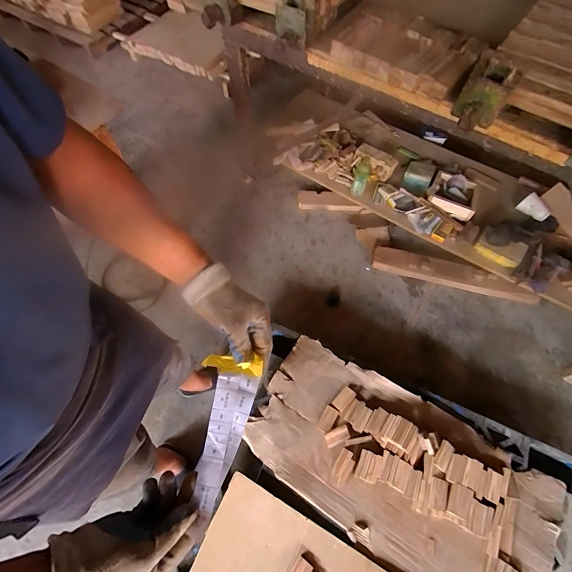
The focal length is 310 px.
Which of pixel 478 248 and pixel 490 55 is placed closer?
pixel 490 55

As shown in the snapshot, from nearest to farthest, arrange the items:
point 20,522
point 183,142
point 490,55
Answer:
point 20,522
point 490,55
point 183,142

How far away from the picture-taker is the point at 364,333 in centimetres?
134.8

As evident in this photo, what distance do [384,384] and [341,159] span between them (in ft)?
3.652

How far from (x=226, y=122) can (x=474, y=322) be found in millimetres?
1888

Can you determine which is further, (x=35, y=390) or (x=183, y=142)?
(x=183, y=142)

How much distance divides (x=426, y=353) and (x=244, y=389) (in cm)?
110.3

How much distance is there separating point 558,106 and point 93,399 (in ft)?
3.657

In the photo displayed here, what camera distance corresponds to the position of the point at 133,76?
7.344 feet

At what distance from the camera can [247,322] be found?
0.414 metres

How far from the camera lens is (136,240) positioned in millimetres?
386

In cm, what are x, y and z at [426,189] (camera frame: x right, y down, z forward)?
(68.4, -47.1, 150.7)

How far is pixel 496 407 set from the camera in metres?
1.186

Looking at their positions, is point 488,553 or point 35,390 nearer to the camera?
point 35,390

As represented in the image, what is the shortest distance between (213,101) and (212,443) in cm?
228.5

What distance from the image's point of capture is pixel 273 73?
2.205 metres

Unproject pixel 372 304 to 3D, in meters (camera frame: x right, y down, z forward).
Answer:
(0.399, 0.085, 1.416)

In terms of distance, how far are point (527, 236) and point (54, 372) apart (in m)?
1.606

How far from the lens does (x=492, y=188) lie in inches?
59.21

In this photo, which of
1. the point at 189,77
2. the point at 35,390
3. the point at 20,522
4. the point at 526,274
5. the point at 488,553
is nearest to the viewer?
the point at 35,390

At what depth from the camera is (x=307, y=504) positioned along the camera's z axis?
94.3 centimetres

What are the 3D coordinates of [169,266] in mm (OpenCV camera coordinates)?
(-152, -26, 404)

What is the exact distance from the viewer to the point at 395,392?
1073mm
